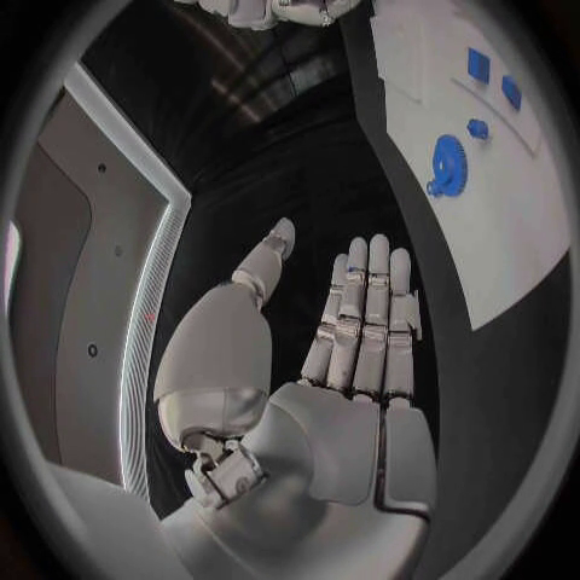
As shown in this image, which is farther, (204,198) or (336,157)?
(204,198)

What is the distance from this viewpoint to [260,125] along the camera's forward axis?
1021mm

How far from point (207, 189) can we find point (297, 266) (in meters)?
1.34

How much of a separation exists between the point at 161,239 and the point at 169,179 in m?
0.57

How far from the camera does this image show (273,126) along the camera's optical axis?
1.03 meters

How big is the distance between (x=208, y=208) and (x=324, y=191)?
40.56 inches

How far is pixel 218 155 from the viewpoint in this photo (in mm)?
1214

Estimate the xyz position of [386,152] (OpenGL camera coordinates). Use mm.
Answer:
(252, 293, -337)

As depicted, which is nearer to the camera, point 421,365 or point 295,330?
point 421,365

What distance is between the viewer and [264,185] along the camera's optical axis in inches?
40.60

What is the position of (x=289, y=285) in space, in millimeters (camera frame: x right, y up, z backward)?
(-10, 15, -727)

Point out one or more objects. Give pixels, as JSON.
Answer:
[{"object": "board", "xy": [508, 259]}, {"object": "gear", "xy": [447, 161]}]

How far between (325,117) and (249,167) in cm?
68.3

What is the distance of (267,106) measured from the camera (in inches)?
35.81

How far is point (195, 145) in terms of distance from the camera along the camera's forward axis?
1.11 metres

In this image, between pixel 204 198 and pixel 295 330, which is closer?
pixel 295 330

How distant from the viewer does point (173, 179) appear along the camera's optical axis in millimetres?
1332

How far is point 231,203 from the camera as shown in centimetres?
112.7
